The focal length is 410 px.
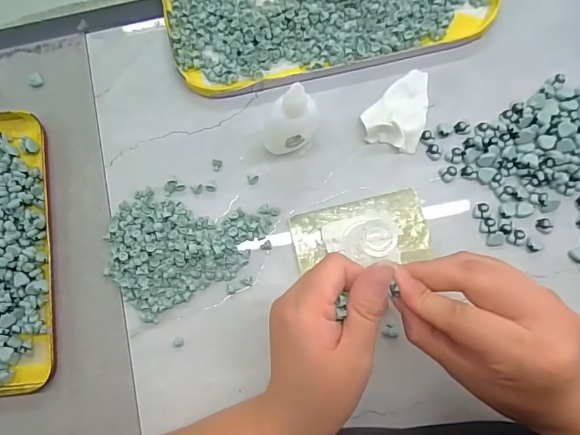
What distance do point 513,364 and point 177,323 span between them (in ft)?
0.757

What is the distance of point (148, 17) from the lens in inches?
14.81

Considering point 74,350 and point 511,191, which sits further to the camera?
point 511,191

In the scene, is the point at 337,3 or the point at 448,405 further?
the point at 337,3

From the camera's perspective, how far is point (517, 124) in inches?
14.49

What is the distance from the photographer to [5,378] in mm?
299

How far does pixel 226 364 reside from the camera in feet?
1.052

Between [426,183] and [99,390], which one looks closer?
[99,390]

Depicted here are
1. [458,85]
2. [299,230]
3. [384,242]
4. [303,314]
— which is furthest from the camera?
[458,85]

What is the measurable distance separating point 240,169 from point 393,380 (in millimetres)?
213

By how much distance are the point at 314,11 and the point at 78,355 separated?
35.2 centimetres

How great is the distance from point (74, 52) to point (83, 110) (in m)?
0.056

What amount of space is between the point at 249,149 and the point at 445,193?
0.542 feet

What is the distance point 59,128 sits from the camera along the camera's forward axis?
0.348 metres

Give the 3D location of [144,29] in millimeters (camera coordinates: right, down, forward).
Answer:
(-133, -169, 373)

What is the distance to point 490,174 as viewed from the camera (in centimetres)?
35.9

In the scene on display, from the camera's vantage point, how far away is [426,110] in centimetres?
36.3

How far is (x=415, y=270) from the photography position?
238 millimetres

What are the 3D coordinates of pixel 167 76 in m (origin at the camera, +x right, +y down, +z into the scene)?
(-0.111, -0.124, 0.367)

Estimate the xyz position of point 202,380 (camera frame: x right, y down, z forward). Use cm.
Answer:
(-7.2, 13.4, 31.7)

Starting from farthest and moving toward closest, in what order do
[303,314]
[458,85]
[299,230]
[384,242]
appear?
[458,85] > [299,230] > [384,242] > [303,314]

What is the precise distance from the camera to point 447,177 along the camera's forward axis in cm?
36.1

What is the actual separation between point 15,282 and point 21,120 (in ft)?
0.487
